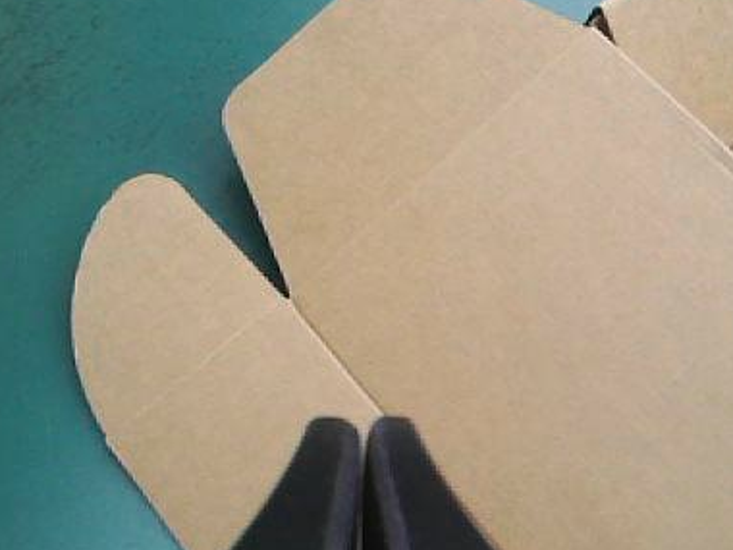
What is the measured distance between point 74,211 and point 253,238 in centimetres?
8.7

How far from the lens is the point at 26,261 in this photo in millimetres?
441

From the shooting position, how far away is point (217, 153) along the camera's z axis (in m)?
0.478

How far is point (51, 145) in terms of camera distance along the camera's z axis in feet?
1.538

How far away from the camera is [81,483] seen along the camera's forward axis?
0.401 m

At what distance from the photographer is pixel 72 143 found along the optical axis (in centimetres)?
47.0

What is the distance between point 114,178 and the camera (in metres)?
0.465

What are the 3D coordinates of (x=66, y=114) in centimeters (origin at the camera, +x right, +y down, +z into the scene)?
(-15.1, -8.1, 47.7)

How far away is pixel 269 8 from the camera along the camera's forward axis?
1.713 ft

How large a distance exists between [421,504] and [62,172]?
404 mm

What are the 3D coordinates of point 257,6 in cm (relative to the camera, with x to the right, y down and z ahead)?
(-6.0, -14.9, 52.2)

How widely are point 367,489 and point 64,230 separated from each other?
14.95 inches

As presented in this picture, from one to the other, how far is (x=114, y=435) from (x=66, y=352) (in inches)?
1.89

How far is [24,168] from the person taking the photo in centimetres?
46.1

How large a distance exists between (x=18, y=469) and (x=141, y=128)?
17.7 cm

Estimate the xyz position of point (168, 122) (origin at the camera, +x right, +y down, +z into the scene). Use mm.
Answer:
(-101, -78, 483)

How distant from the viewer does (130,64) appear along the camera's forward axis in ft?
1.626
